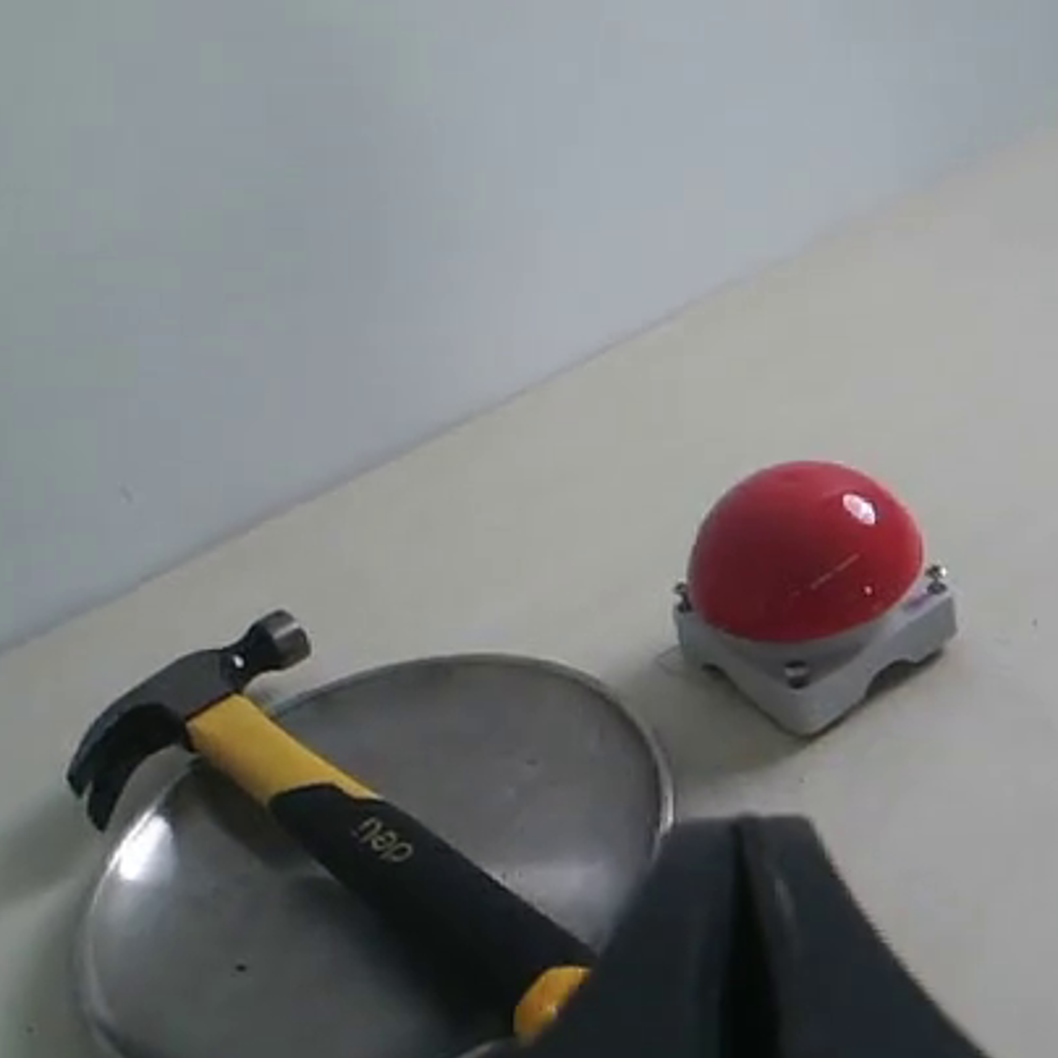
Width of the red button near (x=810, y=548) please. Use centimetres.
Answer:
8.5 cm
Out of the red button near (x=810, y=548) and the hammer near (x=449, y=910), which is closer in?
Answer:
the hammer
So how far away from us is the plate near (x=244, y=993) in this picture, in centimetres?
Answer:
40.9 cm
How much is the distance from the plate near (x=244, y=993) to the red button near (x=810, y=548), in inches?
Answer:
9.3 in
